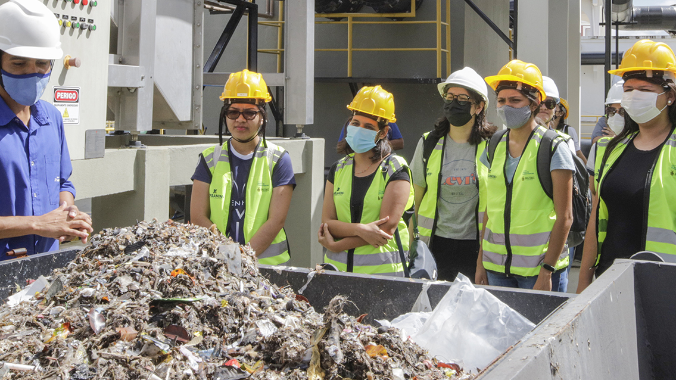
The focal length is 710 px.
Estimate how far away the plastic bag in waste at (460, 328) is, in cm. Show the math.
Opposite edges: (388, 324), (534, 326)
Physical span ≈ 39.0 cm
Span in the image = sqrt((534 - 388)^2 + (326 - 324)^2) = 146 px
Depth = focal length * physical span / span in the image = 710 * 39.0 / 146 = 189.7 cm
